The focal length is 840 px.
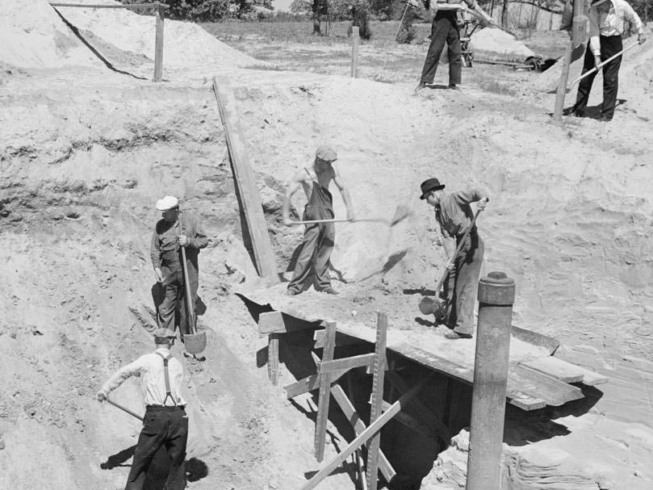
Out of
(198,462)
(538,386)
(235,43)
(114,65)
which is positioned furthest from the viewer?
(235,43)

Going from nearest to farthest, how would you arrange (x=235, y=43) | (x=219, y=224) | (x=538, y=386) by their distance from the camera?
(x=538, y=386) < (x=219, y=224) < (x=235, y=43)

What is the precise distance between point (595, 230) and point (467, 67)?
8.89 metres

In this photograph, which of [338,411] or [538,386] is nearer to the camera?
[538,386]

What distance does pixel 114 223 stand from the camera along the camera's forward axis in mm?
10050

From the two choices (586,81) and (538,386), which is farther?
(586,81)

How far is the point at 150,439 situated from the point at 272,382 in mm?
2727

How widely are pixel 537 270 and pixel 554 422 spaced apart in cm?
195

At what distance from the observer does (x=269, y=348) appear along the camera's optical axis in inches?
396

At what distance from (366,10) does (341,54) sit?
375 inches

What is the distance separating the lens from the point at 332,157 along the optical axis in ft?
31.6

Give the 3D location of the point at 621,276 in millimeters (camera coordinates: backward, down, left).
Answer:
(-8562, 321, -3008)

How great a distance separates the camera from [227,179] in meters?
10.9

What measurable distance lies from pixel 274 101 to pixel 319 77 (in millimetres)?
1305

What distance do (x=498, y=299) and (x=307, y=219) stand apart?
448 centimetres

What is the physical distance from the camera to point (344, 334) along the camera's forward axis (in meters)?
9.29

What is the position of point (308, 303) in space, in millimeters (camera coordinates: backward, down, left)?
(-9831, 682, 209)

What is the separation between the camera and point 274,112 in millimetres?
11448

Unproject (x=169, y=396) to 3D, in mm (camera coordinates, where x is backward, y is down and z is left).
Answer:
(-7424, 1346, 1389)

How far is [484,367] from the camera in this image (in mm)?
5916

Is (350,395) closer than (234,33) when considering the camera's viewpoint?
Yes

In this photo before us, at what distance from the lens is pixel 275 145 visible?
1117cm

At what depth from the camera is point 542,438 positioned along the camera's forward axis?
25.2 ft
